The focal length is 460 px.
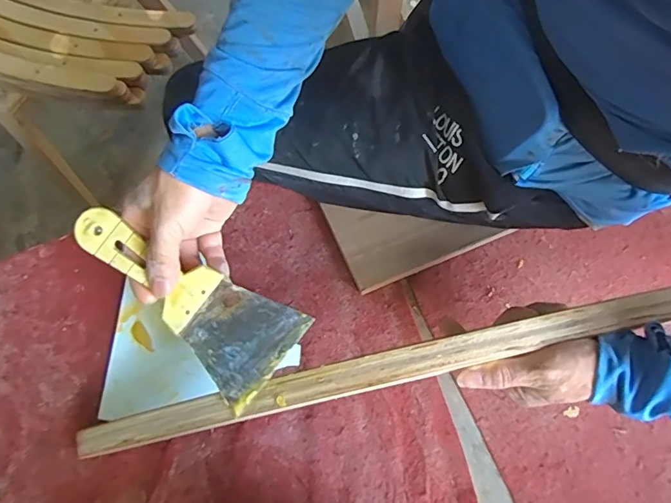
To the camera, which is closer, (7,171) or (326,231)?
(326,231)

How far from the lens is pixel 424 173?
16.29 inches

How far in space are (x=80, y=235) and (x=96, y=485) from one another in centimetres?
26.6

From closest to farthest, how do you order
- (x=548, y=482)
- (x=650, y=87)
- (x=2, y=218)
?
(x=650, y=87)
(x=548, y=482)
(x=2, y=218)

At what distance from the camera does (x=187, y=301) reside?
38.8 centimetres

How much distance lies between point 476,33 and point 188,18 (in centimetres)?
75.1

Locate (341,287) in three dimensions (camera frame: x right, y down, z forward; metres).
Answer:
(0.007, 0.040, 0.512)

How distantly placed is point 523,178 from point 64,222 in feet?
4.345

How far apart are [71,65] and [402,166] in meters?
0.799

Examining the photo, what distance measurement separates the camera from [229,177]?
0.365 metres

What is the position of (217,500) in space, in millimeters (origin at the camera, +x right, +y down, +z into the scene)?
(-118, 249, 461)

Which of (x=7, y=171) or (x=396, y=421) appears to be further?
(x=7, y=171)

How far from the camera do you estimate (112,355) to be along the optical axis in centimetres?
48.8

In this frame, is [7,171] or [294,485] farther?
[7,171]

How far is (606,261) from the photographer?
0.518 metres

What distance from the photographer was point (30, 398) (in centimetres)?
48.7

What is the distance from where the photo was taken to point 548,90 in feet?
1.085

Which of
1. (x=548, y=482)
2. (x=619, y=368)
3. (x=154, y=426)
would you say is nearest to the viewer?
(x=619, y=368)

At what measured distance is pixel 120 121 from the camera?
1.344 m

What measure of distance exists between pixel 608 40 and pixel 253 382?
0.346 m

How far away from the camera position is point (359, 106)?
421 millimetres

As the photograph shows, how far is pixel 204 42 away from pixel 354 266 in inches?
47.71

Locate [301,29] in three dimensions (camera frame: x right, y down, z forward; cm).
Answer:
(-2.5, -16.5, 34.4)
